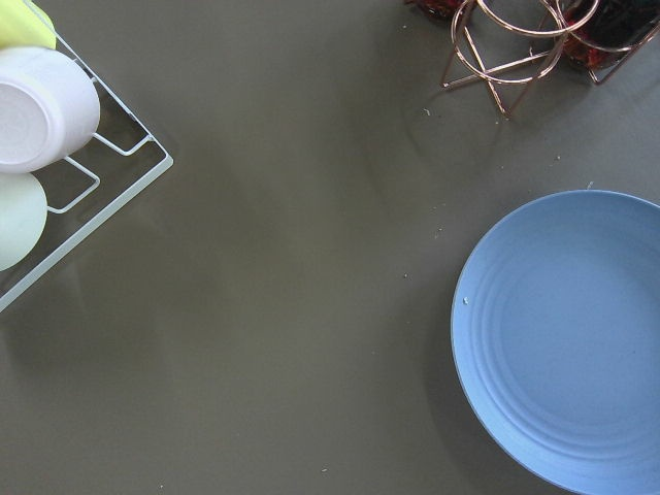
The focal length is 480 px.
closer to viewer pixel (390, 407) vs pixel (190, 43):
Pixel (390, 407).
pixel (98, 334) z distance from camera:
15.3 inches.
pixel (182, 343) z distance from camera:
15.2 inches.
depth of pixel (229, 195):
16.1 inches.
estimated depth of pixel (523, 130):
16.3 inches.
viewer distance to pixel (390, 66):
16.9 inches.
